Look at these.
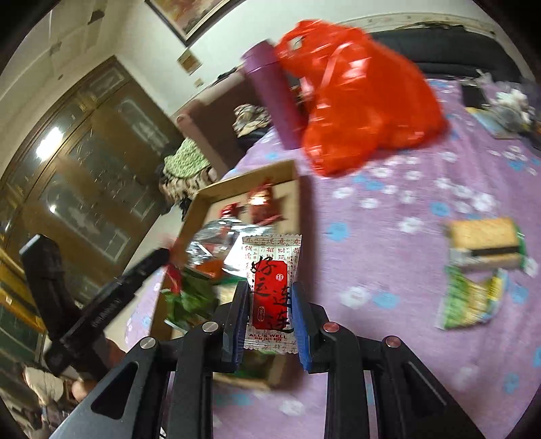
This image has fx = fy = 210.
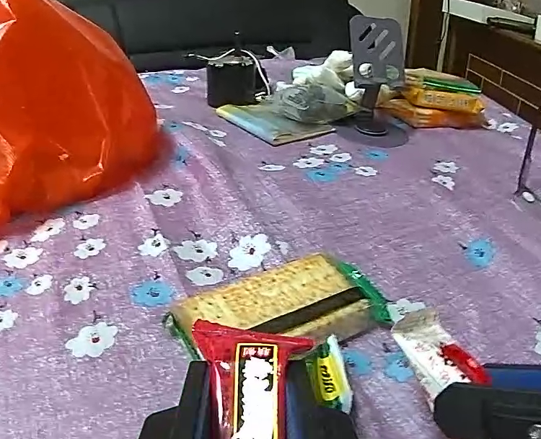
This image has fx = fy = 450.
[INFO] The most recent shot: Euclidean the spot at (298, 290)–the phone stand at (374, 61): 302 millimeters
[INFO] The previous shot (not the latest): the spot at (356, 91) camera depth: 202 millimeters
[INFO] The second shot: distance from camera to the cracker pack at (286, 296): 217 millimeters
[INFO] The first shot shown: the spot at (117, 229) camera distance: 2452 millimeters
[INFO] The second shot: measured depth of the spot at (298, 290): 221 millimeters
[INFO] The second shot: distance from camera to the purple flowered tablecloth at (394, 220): 314 millimeters
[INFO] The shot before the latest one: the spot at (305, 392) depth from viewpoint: 145 millimeters
